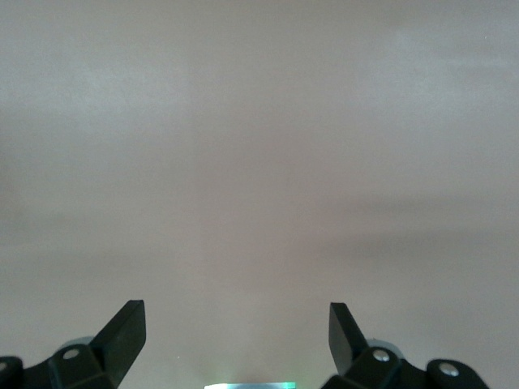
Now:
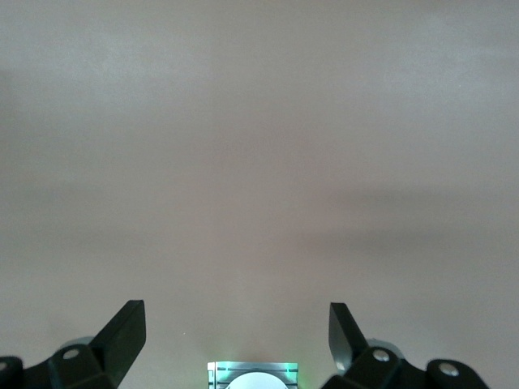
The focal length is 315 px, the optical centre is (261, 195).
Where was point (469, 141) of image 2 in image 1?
[447, 148]
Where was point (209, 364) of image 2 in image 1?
[206, 387]
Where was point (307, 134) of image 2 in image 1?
[287, 152]
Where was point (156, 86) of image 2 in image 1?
[138, 115]
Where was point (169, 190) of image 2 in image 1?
[156, 215]
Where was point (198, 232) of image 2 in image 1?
[186, 254]
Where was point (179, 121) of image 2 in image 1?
[161, 147]
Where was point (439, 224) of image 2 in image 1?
[425, 232]
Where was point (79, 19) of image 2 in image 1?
[61, 57]
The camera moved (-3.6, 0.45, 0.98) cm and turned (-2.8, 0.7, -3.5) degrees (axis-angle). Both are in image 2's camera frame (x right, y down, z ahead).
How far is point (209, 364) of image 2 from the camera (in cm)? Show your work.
Same point in image 1: (206, 387)
Lens distortion: small
With the camera's turn undone = (206, 387) rotated by (2.8, -0.7, 3.5) degrees = (193, 363)
Parallax in x = 193 - 209 = -16 px
Pixels from centre = 193 - 261 = -68 px
Depth = (focal length * move right - pixels from centre * move ahead) / parallax = (315 * (-3.6) - (-68) * 0.98) / (-16) = (-1134 - (-66.64)) / (-16) = -1067.36 / (-16) = 66.7 cm
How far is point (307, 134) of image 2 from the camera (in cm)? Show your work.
Same point in image 1: (287, 152)
Lens distortion: small
With the camera's turn undone = (287, 152) rotated by (2.8, -0.7, 3.5) degrees = (286, 138)
Parallax in x = 286 - 307 = -21 px
Pixels from centre = 286 - 261 = 25 px
Depth = (focal length * move right - pixels from centre * move ahead) / parallax = (315 * (-3.6) - 25 * 0.98) / (-21) = (-1134 - 24.5) / (-21) = -1158.5 / (-21) = 55.2 cm
